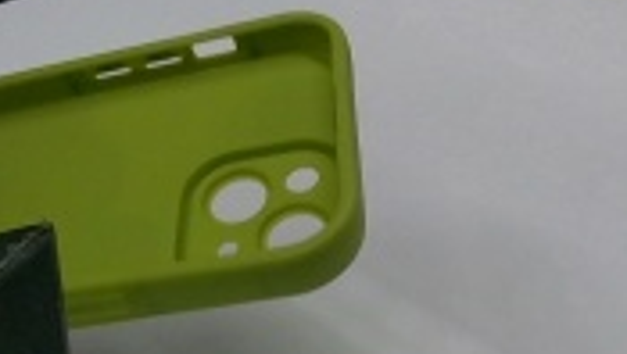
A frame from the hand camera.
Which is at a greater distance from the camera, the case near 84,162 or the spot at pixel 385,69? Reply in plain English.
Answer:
From the camera's viewpoint, the farther of the case near 84,162 and the spot at pixel 385,69 is the spot at pixel 385,69.
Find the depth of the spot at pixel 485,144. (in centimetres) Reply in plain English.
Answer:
The camera is separated from the spot at pixel 485,144 by 30.2 cm.
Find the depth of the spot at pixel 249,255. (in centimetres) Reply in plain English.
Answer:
The distance from the camera to the spot at pixel 249,255 is 14.4 cm.
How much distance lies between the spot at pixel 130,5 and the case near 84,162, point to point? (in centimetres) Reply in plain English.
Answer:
Straight-line distance, the spot at pixel 130,5 to the case near 84,162: 29.6 cm.
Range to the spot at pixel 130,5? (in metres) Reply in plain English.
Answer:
Relative to the camera, the spot at pixel 130,5 sits at a depth of 0.463 m.
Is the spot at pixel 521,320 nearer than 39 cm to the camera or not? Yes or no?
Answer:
Yes
